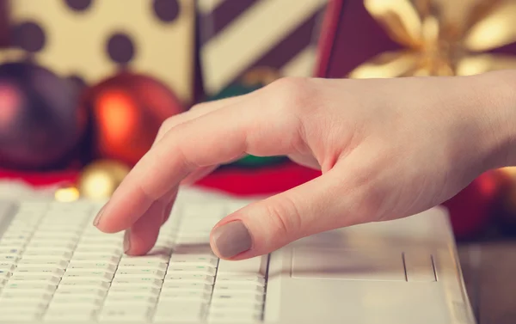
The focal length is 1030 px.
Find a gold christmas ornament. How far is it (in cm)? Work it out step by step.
Position in the image: (101, 179)
Endpoints: (79, 192), (125, 165)
Span in pixels = √((125 − 79)² + (192 − 165)²) = 53 px
Real span ≈ 2.9 cm
Distance = focal length × real span ÷ span in pixels = 1030 × 2.9 ÷ 53 = 56.4 cm
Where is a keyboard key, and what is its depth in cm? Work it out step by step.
Position in the image: (137, 282)
Endpoints: (113, 281), (162, 282)
Span in pixels = √((162 − 113)² + (282 − 281)²) = 49 px
Real span ≈ 1.7 cm
Distance = focal length × real span ÷ span in pixels = 1030 × 1.7 ÷ 49 = 35.7 cm
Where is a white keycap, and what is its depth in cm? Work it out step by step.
Position in the image: (70, 313)
Endpoints: (45, 314), (97, 310)
Span in pixels = √((97 − 45)² + (314 − 310)²) = 52 px
Real span ≈ 1.7 cm
Distance = focal length × real span ÷ span in pixels = 1030 × 1.7 ÷ 52 = 33.7 cm
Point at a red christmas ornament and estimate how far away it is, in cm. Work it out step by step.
Position in the image: (128, 115)
Endpoints: (95, 155), (157, 81)
Span in pixels = √((157 − 95)² + (155 − 81)²) = 97 px
Real span ≈ 5.8 cm
Distance = focal length × real span ÷ span in pixels = 1030 × 5.8 ÷ 97 = 61.6 cm
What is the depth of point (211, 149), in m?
0.38
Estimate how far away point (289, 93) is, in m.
0.38
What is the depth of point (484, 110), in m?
0.38
